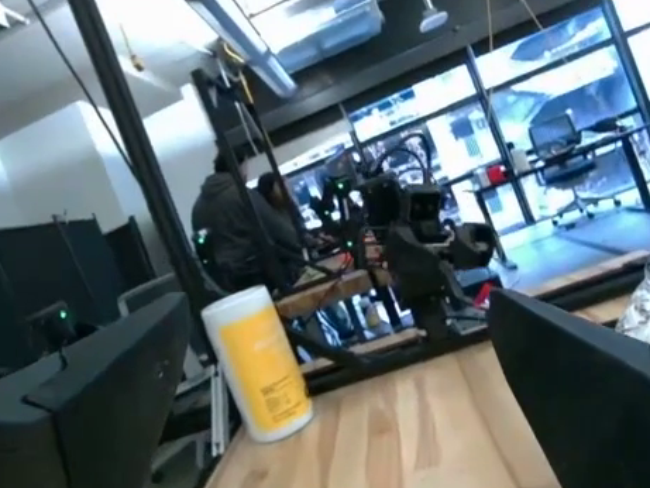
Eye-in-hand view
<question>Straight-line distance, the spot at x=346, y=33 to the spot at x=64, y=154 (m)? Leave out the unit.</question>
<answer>2.525</answer>
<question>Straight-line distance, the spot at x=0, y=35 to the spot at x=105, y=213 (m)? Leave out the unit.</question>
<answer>1.340</answer>
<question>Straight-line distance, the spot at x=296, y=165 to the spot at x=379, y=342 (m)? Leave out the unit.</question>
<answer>3.627</answer>
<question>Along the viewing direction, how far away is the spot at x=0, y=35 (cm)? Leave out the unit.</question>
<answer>278.1</answer>
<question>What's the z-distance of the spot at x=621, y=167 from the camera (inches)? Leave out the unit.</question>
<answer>160.2</answer>
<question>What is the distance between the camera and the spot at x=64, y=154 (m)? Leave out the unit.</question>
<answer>3.536</answer>
